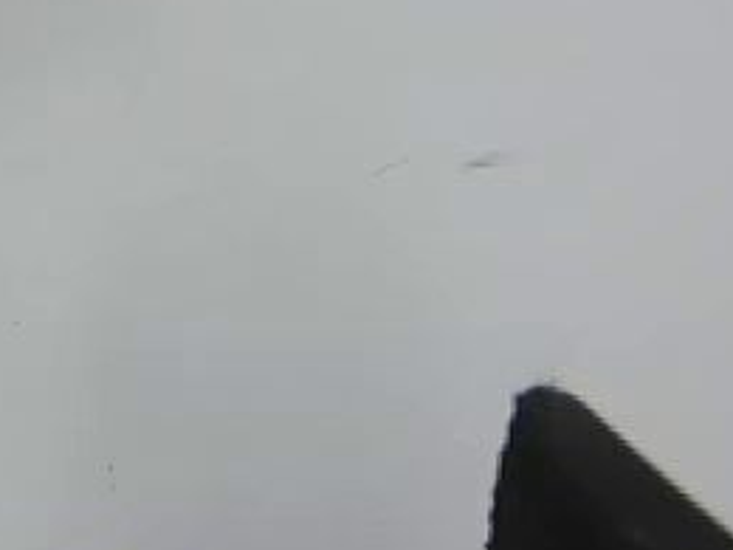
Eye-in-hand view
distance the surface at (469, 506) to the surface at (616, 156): 12.6 centimeters
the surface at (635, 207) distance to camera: 42.2 centimeters
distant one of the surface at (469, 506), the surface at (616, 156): the surface at (616, 156)
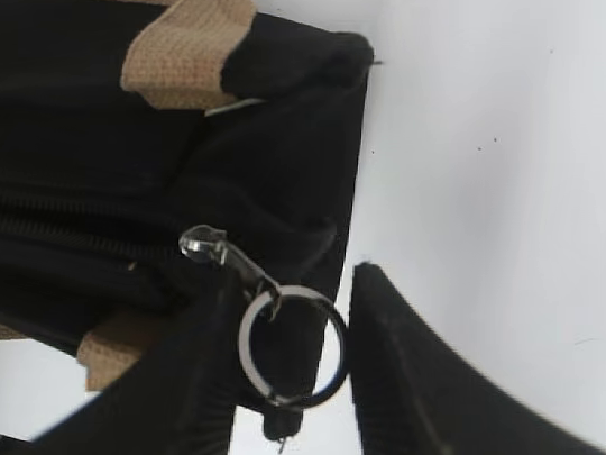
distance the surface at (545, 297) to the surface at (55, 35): 29.8 centimeters
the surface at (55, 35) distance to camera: 17.6 centimeters
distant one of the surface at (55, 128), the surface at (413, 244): the surface at (413, 244)
